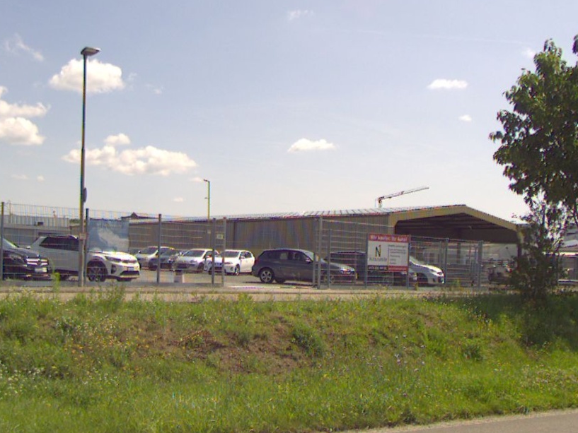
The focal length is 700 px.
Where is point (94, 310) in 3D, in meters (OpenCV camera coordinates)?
(-2.67, 1.24, 9.24)

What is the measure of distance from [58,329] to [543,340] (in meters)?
9.23

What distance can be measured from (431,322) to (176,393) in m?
6.41

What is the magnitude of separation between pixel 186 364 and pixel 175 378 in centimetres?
57

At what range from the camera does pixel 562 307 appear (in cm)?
1552

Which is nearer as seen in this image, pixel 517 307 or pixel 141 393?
pixel 141 393

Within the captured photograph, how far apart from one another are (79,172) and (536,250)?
11.8 metres

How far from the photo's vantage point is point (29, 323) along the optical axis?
8195mm

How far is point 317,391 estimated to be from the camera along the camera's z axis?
7556 mm

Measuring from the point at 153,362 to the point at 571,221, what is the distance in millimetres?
12526

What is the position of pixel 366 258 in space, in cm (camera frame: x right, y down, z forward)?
(294, 161, 2773)

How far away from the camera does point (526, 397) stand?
8.25 m

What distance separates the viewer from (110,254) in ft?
70.2

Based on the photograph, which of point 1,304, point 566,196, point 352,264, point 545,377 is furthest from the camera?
point 352,264

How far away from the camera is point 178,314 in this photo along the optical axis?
9983 mm

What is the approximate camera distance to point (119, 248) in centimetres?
2190

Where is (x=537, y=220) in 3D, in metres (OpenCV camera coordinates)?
(5.22, 0.12, 15.88)

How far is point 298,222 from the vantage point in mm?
49025

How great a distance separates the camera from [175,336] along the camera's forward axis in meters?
9.40

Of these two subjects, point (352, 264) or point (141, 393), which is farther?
point (352, 264)

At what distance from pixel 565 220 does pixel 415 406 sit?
10057 mm

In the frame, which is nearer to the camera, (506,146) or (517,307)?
(517,307)

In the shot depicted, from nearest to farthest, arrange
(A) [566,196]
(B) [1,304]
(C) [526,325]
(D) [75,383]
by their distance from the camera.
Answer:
(D) [75,383] < (B) [1,304] < (C) [526,325] < (A) [566,196]
